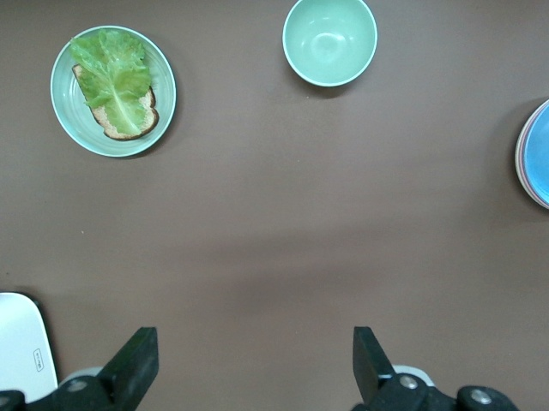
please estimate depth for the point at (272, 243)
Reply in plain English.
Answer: The depth is 0.564 meters.
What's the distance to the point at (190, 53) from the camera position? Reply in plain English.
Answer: It's roughly 0.532 meters from the lens.
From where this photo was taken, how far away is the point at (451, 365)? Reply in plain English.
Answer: The depth is 0.582 meters.
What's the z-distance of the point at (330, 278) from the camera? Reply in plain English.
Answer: Its depth is about 0.569 meters.
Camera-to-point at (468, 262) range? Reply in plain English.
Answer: About 0.559 meters.
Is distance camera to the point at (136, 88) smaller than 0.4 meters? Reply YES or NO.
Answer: NO.
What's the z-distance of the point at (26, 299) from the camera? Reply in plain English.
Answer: About 0.576 meters.
